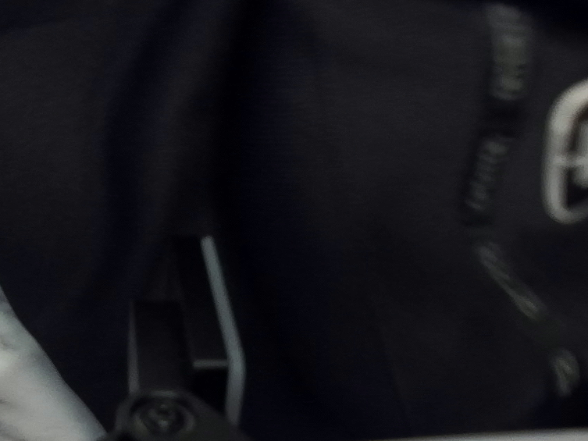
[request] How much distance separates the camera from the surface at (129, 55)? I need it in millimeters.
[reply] approximately 198 mm
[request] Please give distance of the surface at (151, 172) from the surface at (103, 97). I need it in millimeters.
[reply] approximately 22 mm
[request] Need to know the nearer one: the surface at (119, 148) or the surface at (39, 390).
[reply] the surface at (119, 148)
